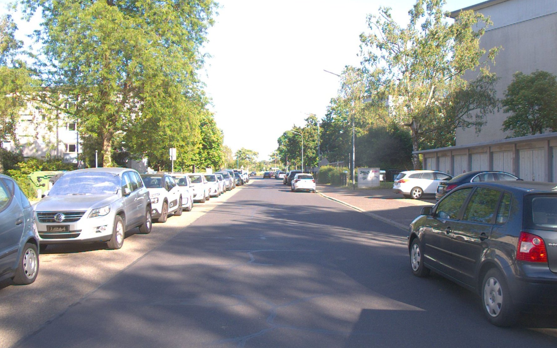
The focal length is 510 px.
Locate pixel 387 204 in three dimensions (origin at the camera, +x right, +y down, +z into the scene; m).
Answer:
(5.14, 1.36, 23.85)

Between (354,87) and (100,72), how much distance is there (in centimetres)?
1785

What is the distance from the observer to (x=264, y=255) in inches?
363

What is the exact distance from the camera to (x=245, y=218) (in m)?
16.8

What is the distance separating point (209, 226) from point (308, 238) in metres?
3.96

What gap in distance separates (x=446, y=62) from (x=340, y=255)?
1428 inches

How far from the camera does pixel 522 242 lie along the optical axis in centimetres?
495

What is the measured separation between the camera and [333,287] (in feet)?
22.2

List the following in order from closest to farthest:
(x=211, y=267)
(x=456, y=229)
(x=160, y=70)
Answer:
(x=456, y=229), (x=211, y=267), (x=160, y=70)

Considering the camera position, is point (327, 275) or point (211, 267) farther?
point (211, 267)

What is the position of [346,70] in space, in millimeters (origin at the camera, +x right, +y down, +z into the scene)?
(5924, -8666, 44217)

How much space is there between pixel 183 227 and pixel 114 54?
77.2 ft

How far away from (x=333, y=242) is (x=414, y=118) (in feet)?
88.3

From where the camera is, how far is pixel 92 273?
796 cm

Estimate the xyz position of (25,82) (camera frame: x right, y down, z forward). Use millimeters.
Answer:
(-18292, -6325, 36797)

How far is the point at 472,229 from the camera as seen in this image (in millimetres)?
5950

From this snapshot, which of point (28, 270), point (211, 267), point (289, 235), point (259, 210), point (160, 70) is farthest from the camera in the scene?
point (160, 70)

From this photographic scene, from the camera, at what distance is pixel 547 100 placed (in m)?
32.9

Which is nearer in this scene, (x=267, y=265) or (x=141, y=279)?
(x=141, y=279)

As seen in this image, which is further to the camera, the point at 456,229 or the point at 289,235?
the point at 289,235

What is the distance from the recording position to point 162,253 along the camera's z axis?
969 centimetres

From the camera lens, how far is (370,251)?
997 cm

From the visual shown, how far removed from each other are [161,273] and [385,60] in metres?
37.9
